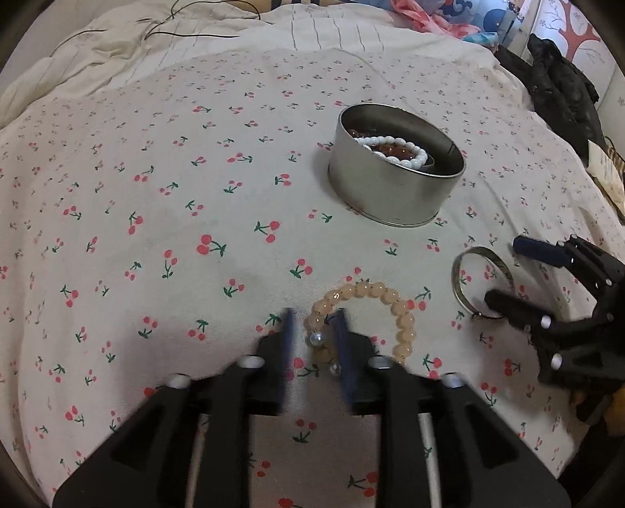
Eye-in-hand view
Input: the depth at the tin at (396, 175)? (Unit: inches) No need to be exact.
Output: 5 in.
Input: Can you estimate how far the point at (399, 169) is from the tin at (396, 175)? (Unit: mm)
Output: 5 mm.
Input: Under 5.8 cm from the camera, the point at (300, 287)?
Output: No.
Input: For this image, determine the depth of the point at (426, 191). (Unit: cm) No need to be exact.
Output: 13 cm.
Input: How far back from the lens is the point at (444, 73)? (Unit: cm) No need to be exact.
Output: 35 cm.
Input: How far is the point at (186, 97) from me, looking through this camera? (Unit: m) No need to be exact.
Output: 0.21 m.
